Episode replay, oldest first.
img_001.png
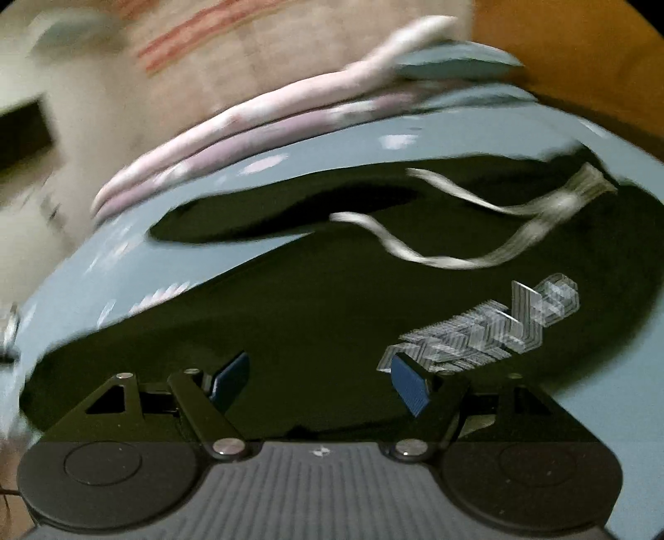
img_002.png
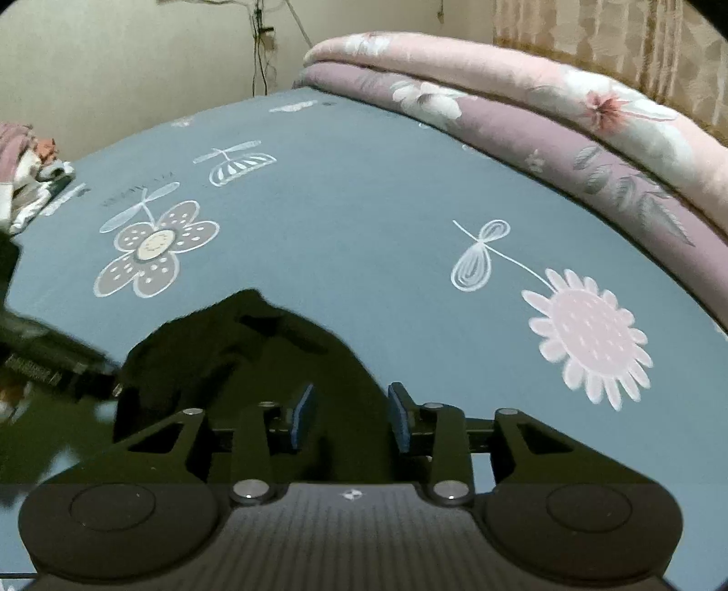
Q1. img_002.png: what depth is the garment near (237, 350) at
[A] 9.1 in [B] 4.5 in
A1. A

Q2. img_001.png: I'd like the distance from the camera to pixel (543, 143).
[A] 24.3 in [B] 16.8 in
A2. B

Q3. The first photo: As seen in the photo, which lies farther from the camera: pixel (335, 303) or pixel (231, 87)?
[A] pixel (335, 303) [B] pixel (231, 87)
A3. B

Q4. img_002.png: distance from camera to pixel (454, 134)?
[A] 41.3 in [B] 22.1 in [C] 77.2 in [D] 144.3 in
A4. B

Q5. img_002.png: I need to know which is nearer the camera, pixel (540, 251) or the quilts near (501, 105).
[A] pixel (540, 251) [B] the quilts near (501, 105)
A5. A

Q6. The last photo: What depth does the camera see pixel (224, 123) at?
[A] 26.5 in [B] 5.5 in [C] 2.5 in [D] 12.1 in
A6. A

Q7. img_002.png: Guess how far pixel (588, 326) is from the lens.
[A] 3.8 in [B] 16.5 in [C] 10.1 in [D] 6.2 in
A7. C

